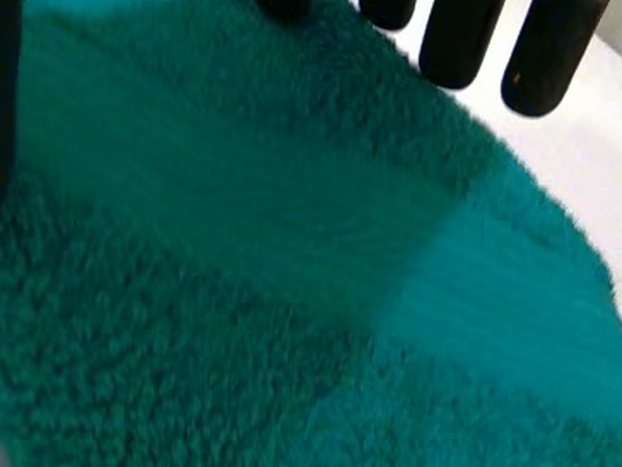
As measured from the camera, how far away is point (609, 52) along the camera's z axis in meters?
0.559

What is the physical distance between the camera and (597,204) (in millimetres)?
313

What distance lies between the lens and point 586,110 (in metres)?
0.403

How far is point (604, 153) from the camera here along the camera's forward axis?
0.369 metres

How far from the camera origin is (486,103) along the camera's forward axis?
0.322 meters

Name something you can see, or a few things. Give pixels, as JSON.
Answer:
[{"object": "towel", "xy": [257, 346]}]

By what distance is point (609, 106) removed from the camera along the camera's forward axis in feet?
1.433
